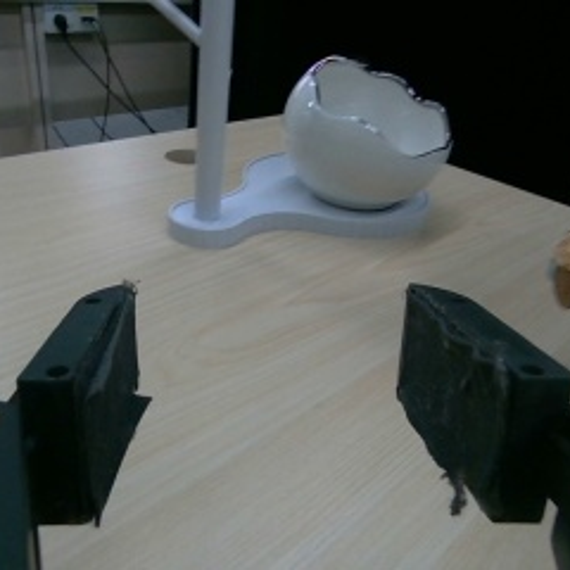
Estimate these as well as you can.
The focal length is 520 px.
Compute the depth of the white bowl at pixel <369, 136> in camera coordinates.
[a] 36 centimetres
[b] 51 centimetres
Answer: a
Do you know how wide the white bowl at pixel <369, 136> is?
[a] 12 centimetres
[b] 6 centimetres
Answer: a
